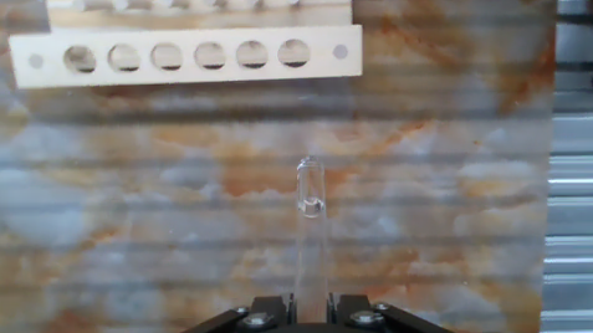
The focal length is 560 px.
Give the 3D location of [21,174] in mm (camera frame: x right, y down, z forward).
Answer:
(-237, 7, 500)

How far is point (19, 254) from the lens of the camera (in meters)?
0.523

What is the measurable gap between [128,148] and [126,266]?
11.3 cm

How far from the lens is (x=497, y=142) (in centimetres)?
49.2

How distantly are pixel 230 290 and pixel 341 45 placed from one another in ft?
0.876

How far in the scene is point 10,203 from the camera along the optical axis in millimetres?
508

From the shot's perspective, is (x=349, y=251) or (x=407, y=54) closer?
(x=407, y=54)

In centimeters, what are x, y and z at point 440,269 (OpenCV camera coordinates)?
(13.7, 9.7, 53.0)

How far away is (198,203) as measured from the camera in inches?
20.04

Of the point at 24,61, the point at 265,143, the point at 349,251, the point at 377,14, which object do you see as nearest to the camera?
the point at 24,61

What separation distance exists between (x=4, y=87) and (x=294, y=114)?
0.787ft

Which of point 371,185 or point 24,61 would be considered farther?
point 371,185

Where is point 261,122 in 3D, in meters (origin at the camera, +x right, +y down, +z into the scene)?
(-0.030, -0.038, 0.486)

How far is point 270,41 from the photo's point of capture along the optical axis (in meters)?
0.384

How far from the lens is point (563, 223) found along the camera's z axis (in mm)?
517

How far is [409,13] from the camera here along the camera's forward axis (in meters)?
0.459

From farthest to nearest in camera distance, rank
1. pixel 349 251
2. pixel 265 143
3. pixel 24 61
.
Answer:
pixel 349 251, pixel 265 143, pixel 24 61

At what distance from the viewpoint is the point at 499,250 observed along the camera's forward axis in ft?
1.720

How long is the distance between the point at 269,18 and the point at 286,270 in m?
0.231

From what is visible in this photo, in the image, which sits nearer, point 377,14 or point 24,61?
point 24,61

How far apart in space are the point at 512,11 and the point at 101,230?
405mm

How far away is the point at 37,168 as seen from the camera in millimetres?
498

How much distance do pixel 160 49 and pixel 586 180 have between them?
387 mm
